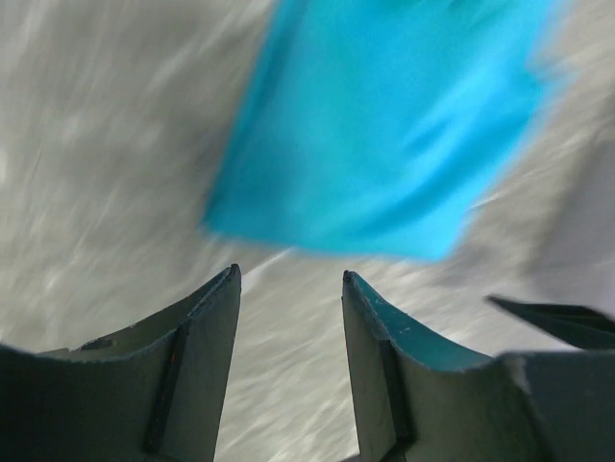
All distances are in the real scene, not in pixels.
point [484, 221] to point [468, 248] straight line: 3 cm.
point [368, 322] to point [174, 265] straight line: 15 cm.
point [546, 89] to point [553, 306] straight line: 18 cm.
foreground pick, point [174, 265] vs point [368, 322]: Point [368, 322].
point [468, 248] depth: 38 cm.
